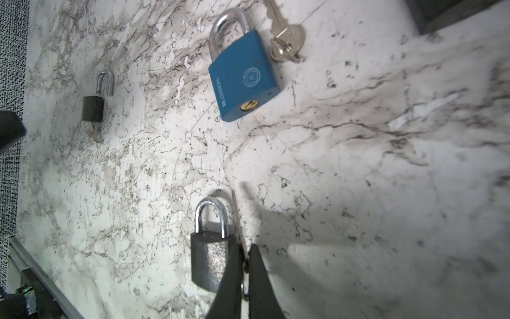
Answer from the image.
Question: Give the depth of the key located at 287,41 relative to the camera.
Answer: 9.8 cm

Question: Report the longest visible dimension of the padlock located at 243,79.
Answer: 6.1 cm

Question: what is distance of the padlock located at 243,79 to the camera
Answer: 9.6 cm

